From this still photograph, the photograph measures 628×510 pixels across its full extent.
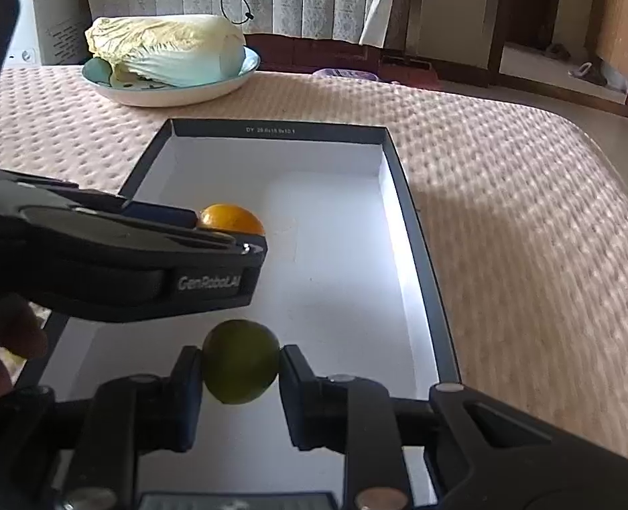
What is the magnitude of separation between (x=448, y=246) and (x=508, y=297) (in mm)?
59

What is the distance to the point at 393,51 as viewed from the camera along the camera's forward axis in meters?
2.069

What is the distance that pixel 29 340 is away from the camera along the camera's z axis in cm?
14.5

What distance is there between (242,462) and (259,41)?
1.800 metres

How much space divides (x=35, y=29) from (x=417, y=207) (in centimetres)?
182.2

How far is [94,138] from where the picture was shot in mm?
428

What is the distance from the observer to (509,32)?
9.693ft

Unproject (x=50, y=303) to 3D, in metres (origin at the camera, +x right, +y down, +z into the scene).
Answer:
(-0.064, 0.012, 0.109)

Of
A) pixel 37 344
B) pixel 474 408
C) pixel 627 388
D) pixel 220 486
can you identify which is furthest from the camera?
pixel 627 388

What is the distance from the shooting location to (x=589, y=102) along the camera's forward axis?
2333 mm

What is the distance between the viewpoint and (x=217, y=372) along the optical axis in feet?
0.447

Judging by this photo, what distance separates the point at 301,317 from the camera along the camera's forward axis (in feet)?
0.892

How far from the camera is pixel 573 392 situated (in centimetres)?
24.3

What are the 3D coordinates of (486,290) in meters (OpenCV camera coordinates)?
(0.111, 0.023, 0.305)

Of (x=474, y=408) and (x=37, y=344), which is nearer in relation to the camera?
(x=474, y=408)

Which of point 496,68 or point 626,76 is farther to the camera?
point 626,76

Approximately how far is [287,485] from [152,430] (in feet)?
0.413

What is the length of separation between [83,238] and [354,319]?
186 mm

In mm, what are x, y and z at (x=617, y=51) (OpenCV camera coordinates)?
(1993, -1239, 2550)

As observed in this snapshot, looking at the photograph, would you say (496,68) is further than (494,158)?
Yes

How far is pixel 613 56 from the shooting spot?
2.603 meters

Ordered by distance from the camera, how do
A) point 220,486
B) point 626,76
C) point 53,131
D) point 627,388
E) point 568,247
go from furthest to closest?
point 626,76, point 53,131, point 568,247, point 627,388, point 220,486

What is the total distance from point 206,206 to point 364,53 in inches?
63.03
